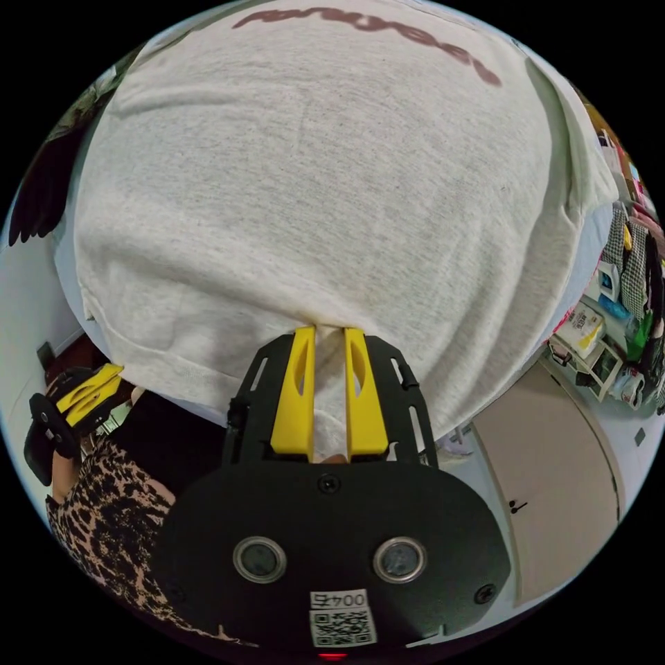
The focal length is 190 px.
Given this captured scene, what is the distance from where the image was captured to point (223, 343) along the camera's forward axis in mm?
284

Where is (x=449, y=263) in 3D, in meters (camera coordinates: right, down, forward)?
(0.161, -0.102, 0.222)

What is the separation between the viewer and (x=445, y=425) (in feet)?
0.947

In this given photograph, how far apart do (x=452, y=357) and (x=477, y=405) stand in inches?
3.78

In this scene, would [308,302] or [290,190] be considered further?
[308,302]

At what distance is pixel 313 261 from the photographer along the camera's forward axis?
0.228m

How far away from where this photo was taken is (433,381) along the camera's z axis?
30.4cm

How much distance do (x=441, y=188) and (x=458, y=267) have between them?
110 mm

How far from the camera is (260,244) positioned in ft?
0.699

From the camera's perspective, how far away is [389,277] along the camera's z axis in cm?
23.8

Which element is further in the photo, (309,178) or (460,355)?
(460,355)

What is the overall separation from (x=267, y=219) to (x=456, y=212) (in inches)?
9.43

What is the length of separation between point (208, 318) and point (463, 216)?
391 mm

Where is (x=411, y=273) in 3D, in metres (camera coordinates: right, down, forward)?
(0.106, -0.086, 0.234)

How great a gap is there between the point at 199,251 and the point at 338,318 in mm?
215

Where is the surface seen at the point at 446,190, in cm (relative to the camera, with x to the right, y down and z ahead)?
(14.5, -18.7, 17.4)

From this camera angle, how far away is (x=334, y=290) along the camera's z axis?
0.247m

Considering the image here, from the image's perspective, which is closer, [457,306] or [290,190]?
[290,190]

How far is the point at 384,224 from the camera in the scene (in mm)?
204

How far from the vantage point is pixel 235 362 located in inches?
11.96

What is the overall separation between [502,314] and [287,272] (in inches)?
12.72
